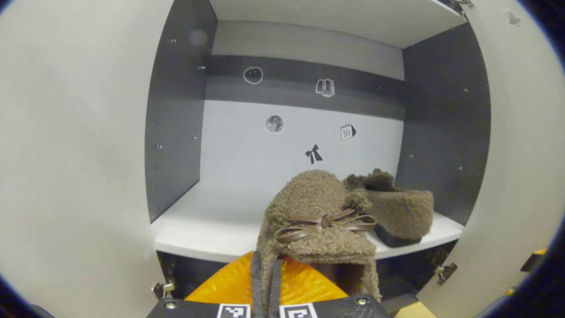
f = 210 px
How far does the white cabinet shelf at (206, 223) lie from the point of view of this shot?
0.282 meters
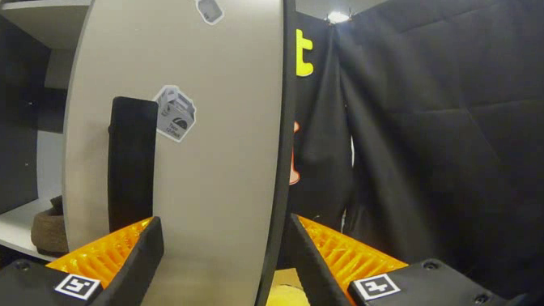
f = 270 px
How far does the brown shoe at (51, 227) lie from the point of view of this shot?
0.258 meters
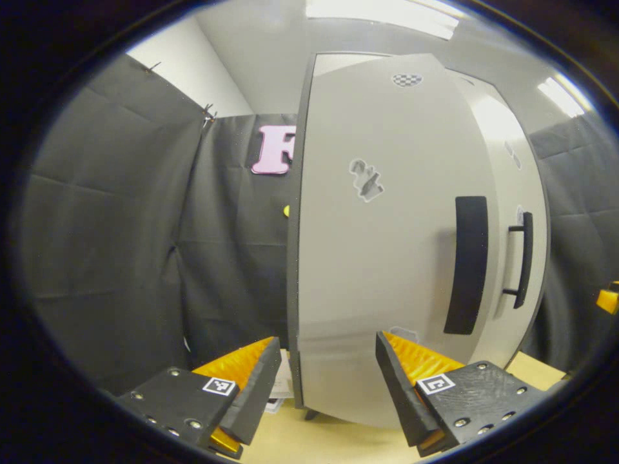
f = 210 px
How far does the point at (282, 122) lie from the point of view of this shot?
1.174 meters
